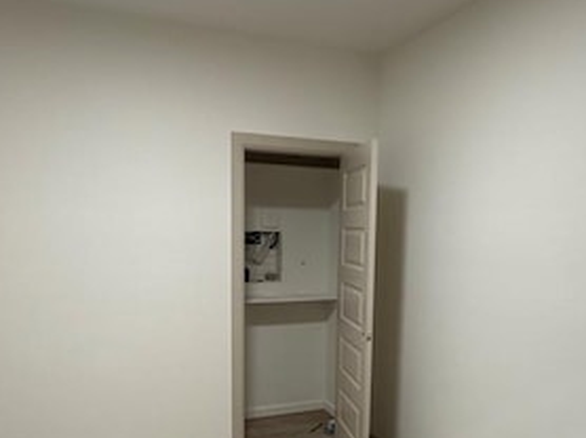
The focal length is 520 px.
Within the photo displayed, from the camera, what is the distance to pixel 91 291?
298 centimetres

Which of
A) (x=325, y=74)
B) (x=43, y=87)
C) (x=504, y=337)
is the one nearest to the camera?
(x=504, y=337)

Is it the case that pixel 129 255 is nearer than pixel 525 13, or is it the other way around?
pixel 525 13

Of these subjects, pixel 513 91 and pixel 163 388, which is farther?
pixel 163 388

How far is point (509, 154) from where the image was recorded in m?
2.47

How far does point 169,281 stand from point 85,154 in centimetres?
82

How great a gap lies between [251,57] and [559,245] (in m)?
2.07

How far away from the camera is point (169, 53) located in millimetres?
3145

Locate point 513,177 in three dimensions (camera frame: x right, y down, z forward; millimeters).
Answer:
(1028, -170, 2431)

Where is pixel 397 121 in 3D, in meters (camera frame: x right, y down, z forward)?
(0.67, -0.59, 3.43)

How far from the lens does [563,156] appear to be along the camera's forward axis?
2168 mm

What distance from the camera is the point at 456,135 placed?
2848 millimetres

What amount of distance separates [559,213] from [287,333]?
256cm

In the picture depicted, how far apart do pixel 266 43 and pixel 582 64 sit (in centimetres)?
183

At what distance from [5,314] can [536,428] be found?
2.73 meters

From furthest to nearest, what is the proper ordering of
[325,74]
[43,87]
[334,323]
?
[334,323] > [325,74] > [43,87]

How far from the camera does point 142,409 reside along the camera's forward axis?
10.0 ft

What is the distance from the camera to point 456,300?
274cm

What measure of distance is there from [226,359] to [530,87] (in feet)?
7.33

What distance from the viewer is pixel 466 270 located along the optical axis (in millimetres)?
2679

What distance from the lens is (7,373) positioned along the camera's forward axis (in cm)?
282

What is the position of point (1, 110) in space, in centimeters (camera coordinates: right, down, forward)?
(-146, -51, 285)

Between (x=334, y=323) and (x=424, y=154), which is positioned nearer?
(x=424, y=154)
